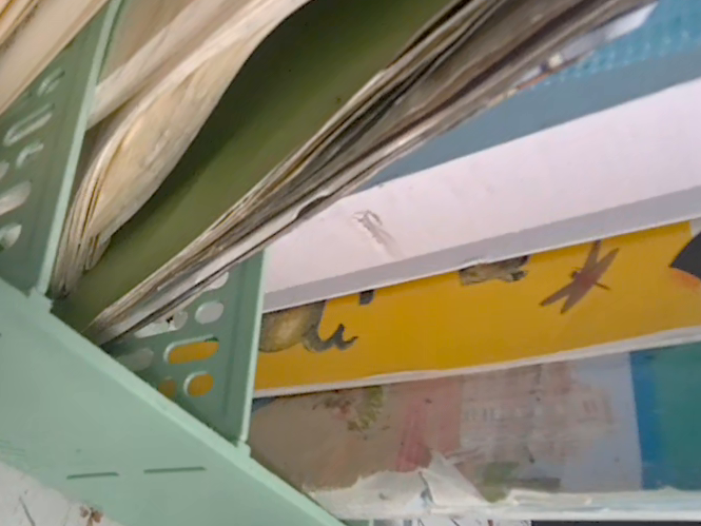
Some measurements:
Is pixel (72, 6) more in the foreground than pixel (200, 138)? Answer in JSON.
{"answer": true}
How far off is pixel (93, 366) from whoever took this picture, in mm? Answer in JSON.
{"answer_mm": 155}
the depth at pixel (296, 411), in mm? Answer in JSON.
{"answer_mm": 268}
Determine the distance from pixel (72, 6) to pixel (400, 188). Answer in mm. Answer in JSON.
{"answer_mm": 121}
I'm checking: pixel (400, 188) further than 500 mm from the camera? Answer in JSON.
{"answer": false}
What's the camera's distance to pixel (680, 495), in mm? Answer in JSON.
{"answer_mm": 204}
